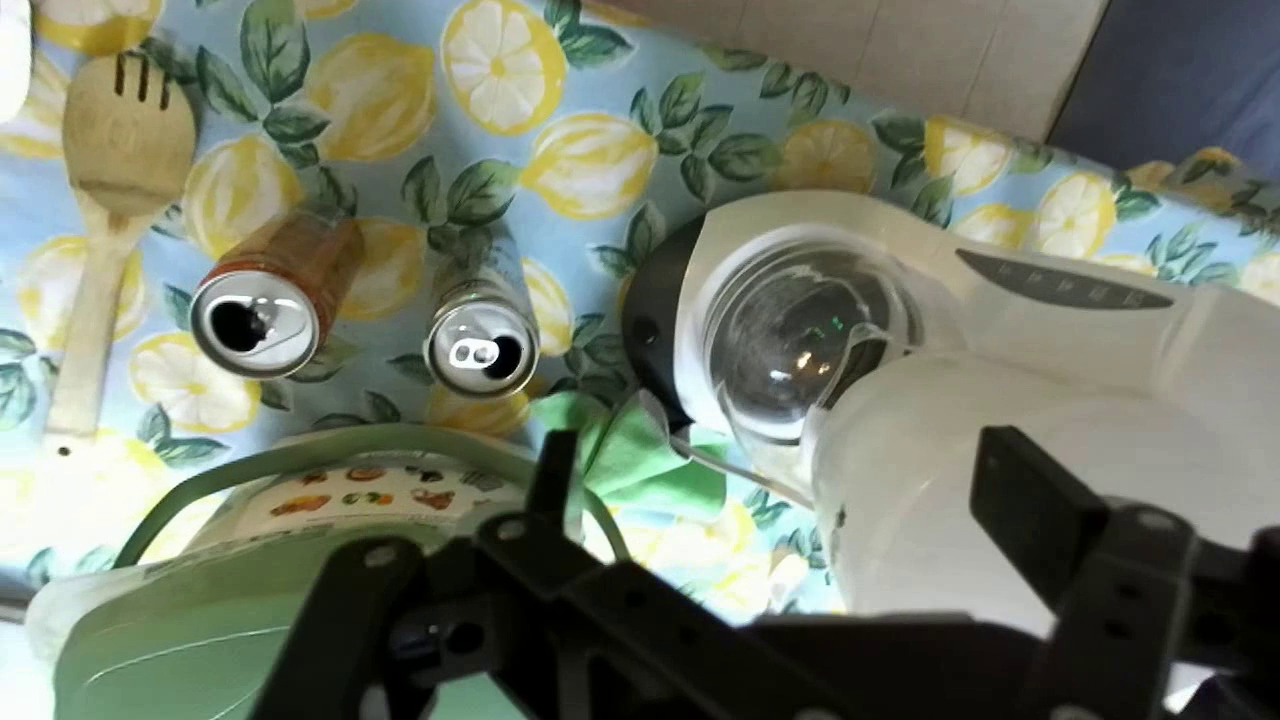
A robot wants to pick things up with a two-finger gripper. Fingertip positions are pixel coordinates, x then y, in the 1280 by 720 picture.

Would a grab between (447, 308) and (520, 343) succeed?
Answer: No

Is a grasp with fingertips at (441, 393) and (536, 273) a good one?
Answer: Yes

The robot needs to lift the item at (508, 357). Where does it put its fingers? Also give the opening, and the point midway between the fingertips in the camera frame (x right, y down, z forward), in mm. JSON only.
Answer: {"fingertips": [[406, 331], [555, 329]], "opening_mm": 76, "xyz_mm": [-85, -18, 384]}

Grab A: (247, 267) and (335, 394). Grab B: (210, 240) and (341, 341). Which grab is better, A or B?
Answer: B

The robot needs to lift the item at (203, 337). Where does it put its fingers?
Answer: [[193, 254], [344, 344]]

